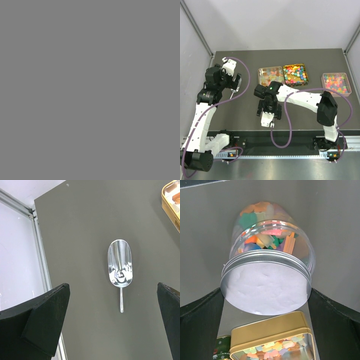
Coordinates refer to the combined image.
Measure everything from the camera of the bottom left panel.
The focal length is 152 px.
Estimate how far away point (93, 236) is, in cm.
46.1
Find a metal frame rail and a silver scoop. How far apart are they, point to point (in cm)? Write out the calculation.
Metal frame rail: at (39, 258), depth ≈ 55.3 cm
Silver scoop: at (119, 264), depth ≈ 37.8 cm
Gap across the image ≈ 28.6 cm
Depth gap = 55.3 - 37.8 = 17.5 cm
Distance = sqrt(gap across the image^2 + depth gap^2) = sqrt(28.6^2 + 17.5^2) = 33.5 cm
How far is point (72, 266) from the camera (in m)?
0.467
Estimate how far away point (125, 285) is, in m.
0.378
